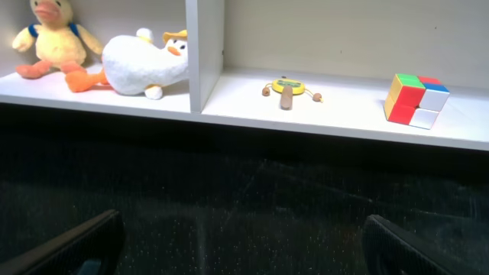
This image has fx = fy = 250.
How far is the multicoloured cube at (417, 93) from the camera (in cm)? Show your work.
Physical span ≈ 6.1 cm
Opposite edges: (411, 125), (421, 77)
Span in pixels = √((421 - 411)² + (125 - 77)²) = 49 px
Depth = focal length × physical span / span in pixels = 250 × 6.1 / 49 = 31.1 cm
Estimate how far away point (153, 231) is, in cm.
26.9
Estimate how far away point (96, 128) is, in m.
0.434
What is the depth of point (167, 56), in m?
0.308
